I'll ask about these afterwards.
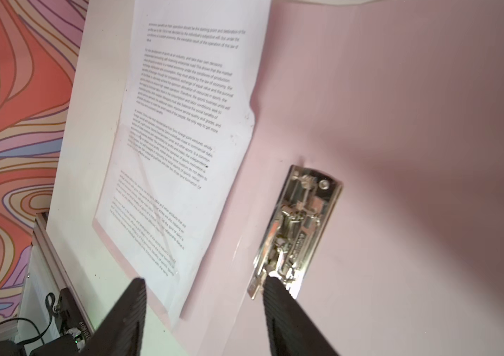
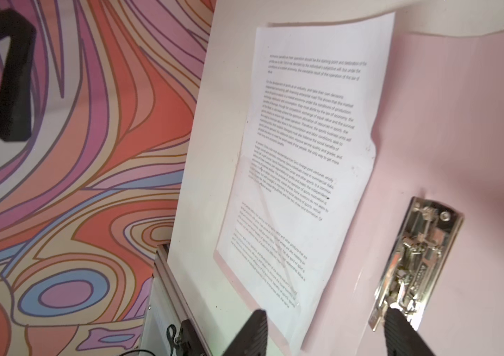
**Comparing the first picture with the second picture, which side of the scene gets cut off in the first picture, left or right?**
left

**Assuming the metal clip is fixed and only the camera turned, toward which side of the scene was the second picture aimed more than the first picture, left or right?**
left

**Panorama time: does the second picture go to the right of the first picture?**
no

